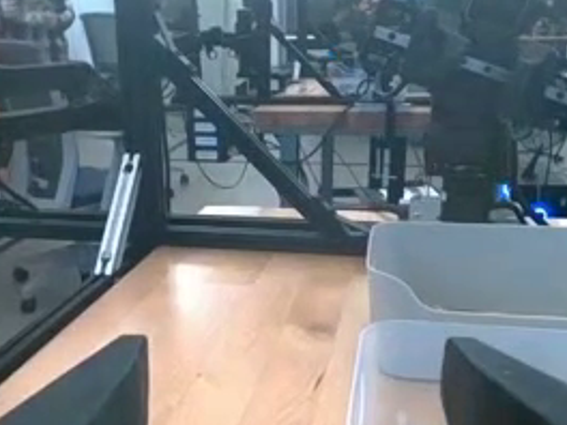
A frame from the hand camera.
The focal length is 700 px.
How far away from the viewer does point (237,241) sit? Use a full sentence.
The range from the camera to point (237,241) is 81.0cm.

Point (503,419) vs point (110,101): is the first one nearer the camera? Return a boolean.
true

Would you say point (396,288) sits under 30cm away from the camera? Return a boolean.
false

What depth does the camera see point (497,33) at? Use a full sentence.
From the look of it, point (497,33) is 60.4cm from the camera.

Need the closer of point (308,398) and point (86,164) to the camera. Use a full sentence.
From the camera's viewpoint, the closer of point (308,398) and point (86,164) is point (308,398).

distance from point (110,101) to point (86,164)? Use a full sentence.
The distance of point (110,101) from point (86,164) is about 8.3cm.

